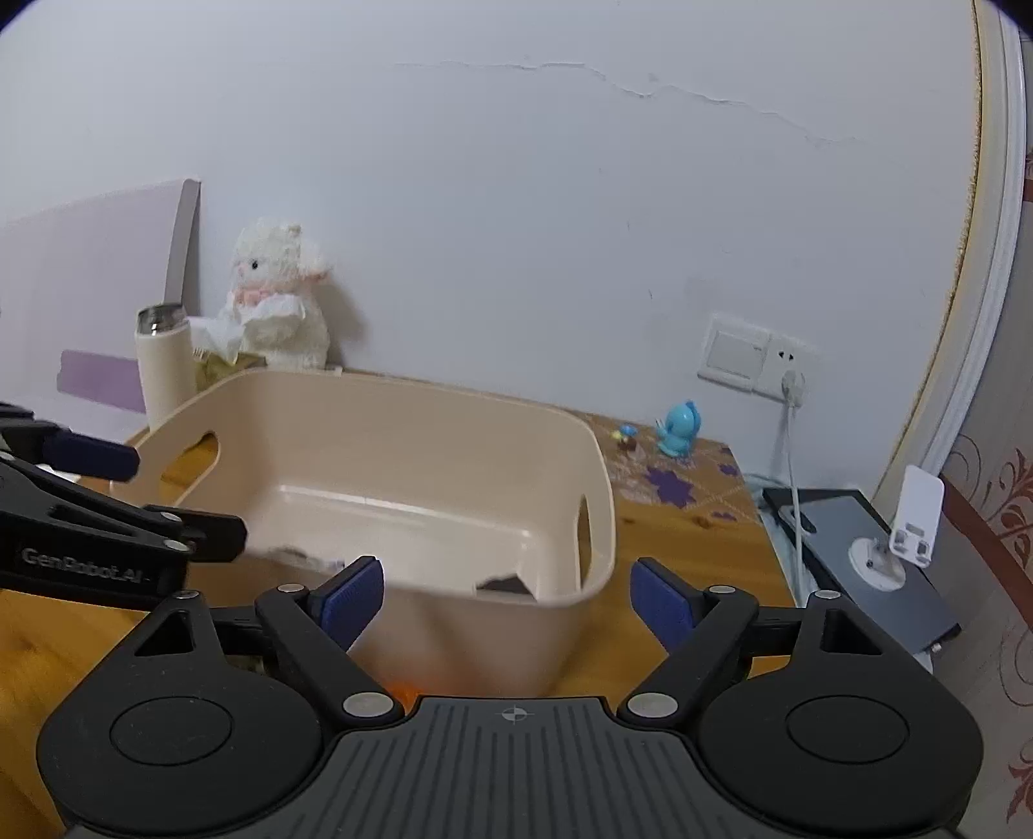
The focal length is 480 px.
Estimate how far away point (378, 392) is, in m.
0.371
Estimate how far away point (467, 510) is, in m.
0.411
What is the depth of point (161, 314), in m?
0.371
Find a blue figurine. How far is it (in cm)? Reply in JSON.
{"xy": [676, 435], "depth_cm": 57.6}
